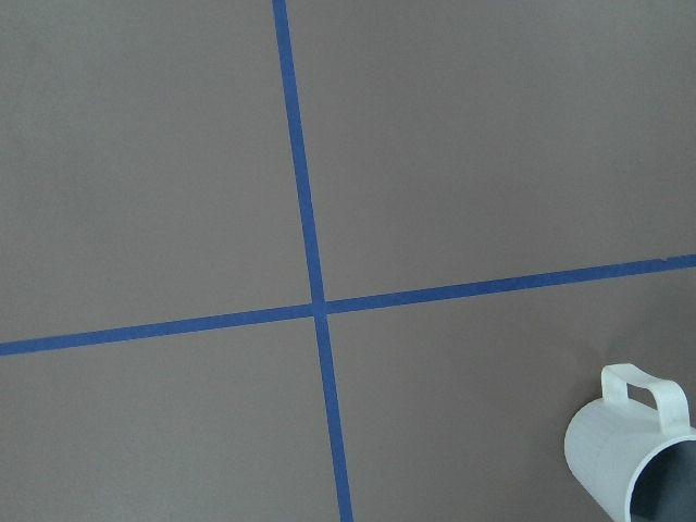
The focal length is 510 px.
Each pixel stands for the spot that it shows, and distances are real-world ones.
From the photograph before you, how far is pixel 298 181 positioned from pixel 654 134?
27.4 cm

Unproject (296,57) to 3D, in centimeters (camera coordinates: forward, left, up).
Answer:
(38.5, 4.0, 15.8)

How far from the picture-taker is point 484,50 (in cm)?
38.4

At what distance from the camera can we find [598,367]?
0.39 m

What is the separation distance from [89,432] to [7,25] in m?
0.32

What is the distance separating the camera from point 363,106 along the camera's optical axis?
38.6 cm

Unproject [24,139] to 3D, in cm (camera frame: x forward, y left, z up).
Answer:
(38.8, 25.0, 9.6)

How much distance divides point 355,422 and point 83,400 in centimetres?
21.2

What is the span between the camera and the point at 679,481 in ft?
1.16

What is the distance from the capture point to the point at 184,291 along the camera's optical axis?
0.39m

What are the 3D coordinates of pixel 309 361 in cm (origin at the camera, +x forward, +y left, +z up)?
(39.2, 3.0, -7.6)

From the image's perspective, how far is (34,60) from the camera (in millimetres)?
386

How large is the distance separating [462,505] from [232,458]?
18.3 cm

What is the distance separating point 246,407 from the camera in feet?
1.29

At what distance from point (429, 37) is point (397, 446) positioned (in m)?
0.32

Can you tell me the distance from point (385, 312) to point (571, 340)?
14.5 centimetres

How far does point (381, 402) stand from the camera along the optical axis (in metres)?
0.39

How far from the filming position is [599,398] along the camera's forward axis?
385 millimetres
